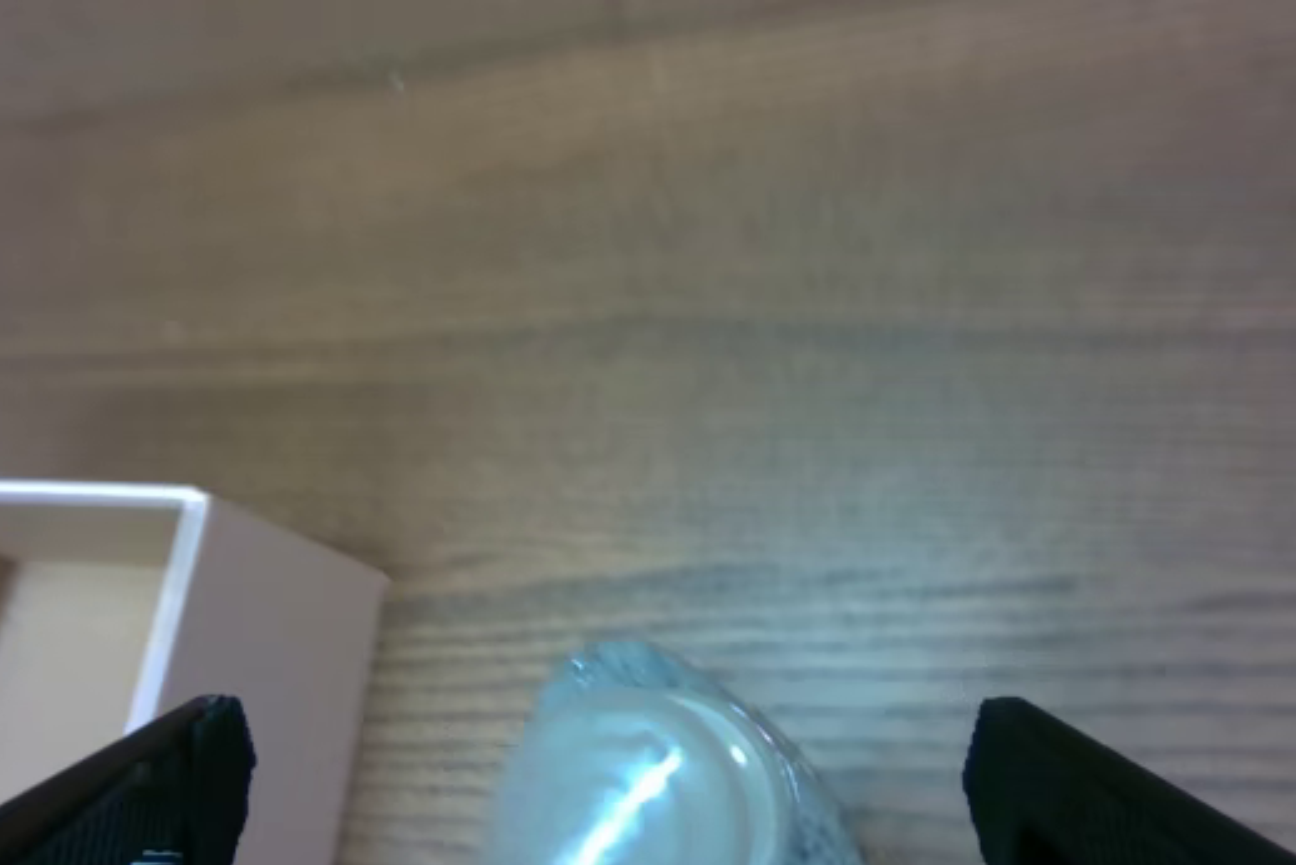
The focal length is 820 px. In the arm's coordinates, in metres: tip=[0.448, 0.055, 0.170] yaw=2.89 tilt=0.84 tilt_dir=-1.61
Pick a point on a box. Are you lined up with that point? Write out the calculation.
Box: at (33, 610)
Going straight down, the gripper lands at: (729, 769)
Error right in the picture ≈ -0.297 m
Error up in the picture ≈ 0.062 m
Picture right, in the arm's axes = (cos(yaw), sin(yaw)) = (cos(2.89), sin(2.89)) = (-0.969, 0.249)
Picture up, in the arm's axes = (-sin(yaw), cos(yaw)) = (-0.249, -0.969)
Move = error right × picture right + error up × picture up = -0.297 × (-0.969, 0.249) + 0.062 × (-0.249, -0.969) = (0.272, -0.134) m
New position = tip + move = (0.448, 0.055) + (0.272, -0.134) = (0.720, -0.079) m
Length of the move = √(0.272² + (-0.134)²) = 0.303 m
Lined up (within 0.02 m)? 0.303 ≥ 0.02, so no
